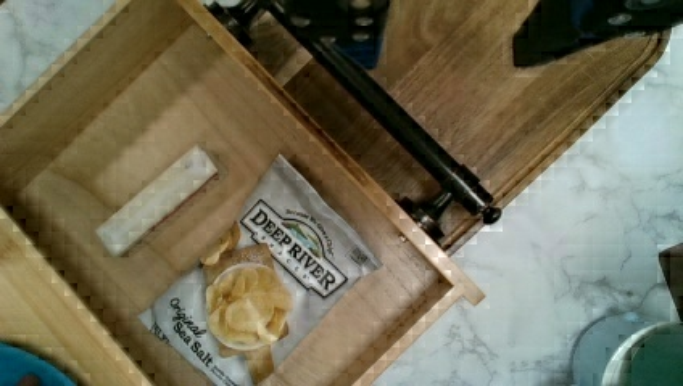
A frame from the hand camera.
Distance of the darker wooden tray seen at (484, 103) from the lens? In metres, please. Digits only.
0.456
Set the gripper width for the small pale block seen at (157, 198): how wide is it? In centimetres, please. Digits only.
3.0
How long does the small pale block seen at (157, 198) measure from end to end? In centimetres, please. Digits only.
11.6
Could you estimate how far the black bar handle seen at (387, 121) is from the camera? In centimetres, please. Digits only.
39.2
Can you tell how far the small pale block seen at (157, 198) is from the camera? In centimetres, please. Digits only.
41.9
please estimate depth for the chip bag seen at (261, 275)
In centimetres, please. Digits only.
40.7
